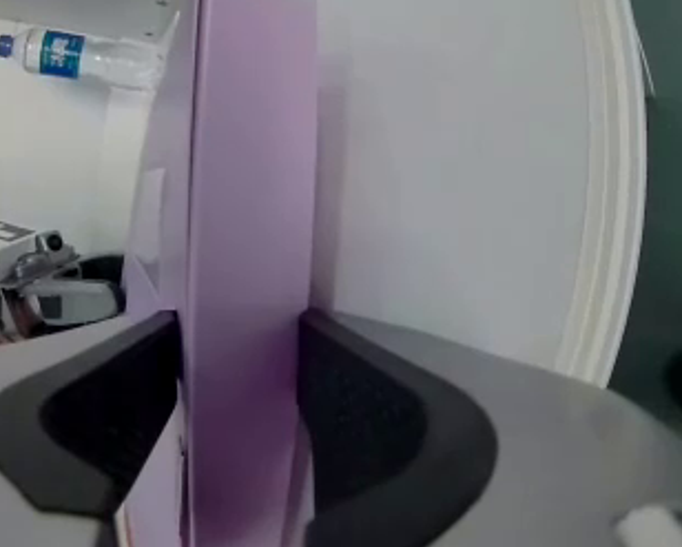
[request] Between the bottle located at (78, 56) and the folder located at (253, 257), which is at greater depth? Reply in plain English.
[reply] Probably the bottle.
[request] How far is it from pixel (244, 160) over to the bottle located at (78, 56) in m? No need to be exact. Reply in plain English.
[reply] It's about 0.41 m.
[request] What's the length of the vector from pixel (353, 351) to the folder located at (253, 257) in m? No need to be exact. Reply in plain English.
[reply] About 0.04 m.
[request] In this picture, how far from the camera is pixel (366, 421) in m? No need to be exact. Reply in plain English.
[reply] Close to 0.09 m.
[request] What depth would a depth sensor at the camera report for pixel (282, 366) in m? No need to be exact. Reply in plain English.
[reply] Roughly 0.12 m.
